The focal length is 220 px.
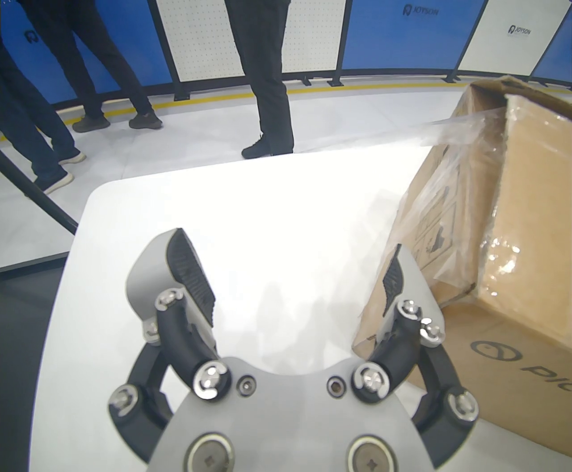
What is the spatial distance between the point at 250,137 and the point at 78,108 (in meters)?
1.620

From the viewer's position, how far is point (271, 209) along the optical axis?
0.302 m

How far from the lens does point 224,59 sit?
169.4 cm

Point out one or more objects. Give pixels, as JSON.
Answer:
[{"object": "brown cardboard box", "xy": [504, 201]}]

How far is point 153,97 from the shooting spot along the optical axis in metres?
1.827

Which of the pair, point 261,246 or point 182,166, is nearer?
point 261,246

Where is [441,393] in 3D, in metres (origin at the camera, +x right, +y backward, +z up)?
(0.049, -0.065, -0.051)

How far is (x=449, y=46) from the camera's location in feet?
6.763

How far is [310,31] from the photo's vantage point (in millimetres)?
1715

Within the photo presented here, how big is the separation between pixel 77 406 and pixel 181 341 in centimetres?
22.4

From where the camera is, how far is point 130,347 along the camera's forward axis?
7.95 inches

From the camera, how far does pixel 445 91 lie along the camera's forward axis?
2105 millimetres

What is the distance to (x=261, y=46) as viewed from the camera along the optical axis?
796 mm

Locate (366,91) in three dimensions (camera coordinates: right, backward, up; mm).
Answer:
(720, -2002, 1388)

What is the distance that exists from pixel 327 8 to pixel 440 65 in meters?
1.489

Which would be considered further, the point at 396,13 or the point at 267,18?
the point at 396,13

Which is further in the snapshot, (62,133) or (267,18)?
(62,133)

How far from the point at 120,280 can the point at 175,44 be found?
208.6 cm
